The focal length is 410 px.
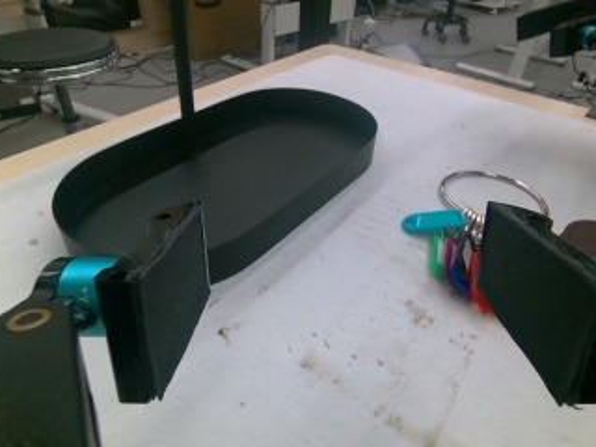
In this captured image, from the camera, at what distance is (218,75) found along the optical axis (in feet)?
7.615

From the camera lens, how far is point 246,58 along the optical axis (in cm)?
250.8

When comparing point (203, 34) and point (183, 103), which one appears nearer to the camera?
point (183, 103)

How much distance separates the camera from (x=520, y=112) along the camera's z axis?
494 mm

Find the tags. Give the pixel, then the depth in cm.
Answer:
(451,252), 26.3 cm

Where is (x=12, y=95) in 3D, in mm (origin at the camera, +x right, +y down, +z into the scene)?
(-1241, -555, 1771)

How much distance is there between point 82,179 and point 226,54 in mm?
2531

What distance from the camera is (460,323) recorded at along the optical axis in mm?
238

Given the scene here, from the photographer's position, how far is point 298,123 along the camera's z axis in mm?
437

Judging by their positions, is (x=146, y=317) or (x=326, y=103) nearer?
(x=146, y=317)

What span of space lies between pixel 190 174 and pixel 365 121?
175mm

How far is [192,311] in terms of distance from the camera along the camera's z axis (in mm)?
95

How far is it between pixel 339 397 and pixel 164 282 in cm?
14.9

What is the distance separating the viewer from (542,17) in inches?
13.49

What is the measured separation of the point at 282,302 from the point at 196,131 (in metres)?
0.201

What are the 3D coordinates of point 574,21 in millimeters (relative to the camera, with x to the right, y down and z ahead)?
(229, -167, 326)

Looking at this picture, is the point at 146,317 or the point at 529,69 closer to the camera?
the point at 146,317

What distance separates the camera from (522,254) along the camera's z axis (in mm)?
89
